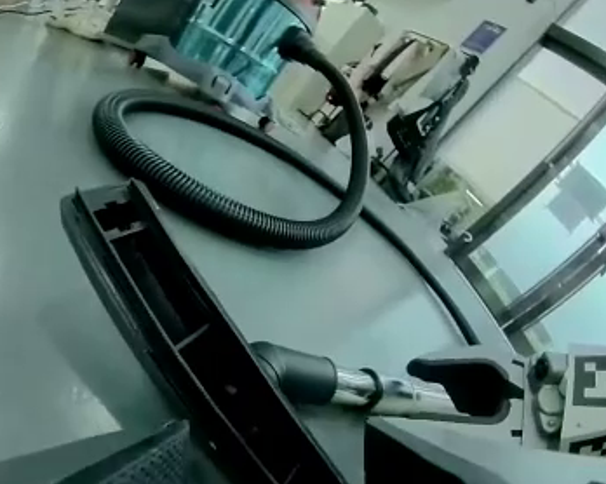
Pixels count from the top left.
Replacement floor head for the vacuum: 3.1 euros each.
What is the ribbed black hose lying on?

The ribbed black hose is lying on the smooth floor.

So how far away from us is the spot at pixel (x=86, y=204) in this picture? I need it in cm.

9.7 cm

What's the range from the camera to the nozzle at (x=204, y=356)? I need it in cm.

11.3 cm

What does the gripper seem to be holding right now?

The metal tube of a vacuum cleaner

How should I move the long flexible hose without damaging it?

Lift it gently and avoid kinking it.

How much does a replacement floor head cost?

3.1 euros

